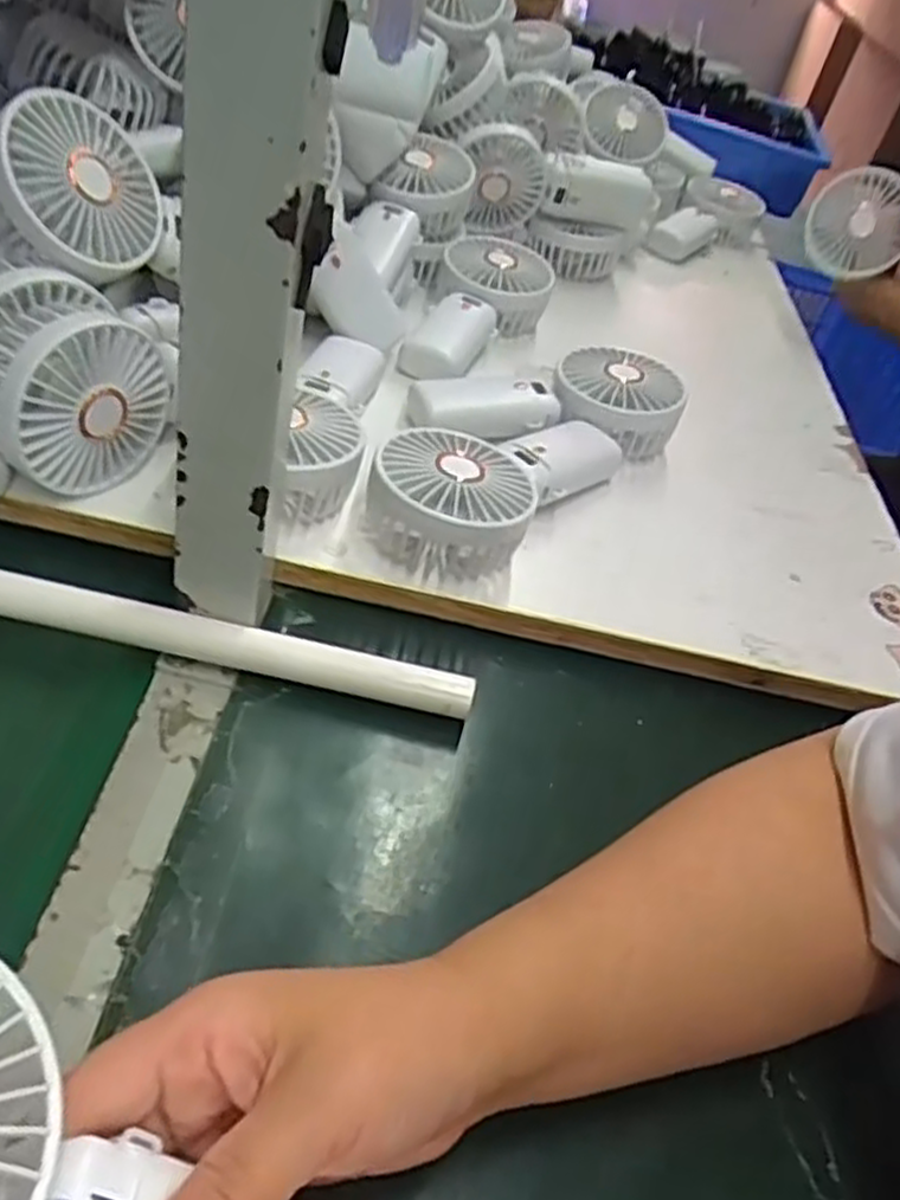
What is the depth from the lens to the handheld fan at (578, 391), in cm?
59.7
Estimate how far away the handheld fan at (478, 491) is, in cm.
51.5
